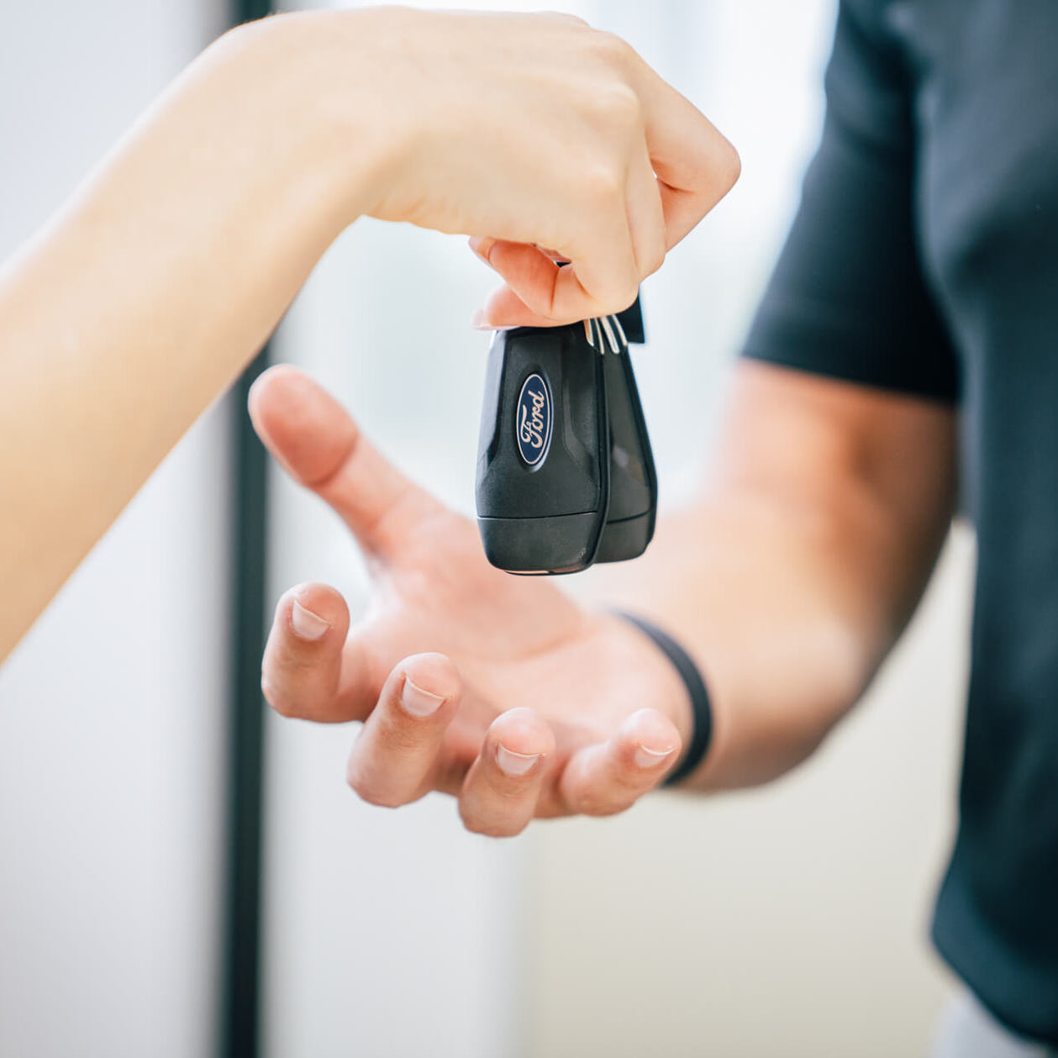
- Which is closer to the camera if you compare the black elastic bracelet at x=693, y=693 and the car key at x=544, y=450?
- the car key
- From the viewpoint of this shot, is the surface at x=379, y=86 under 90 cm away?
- yep
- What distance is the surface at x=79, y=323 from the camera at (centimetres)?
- 39.1 cm
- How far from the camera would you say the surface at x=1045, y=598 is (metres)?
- 0.619 m
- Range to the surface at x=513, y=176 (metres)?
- 0.430 m
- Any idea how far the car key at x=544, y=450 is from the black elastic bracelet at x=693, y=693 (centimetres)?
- 16.5 cm
